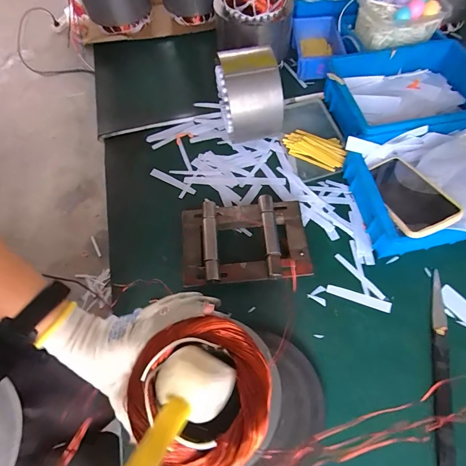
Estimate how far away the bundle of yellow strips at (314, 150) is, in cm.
62.8
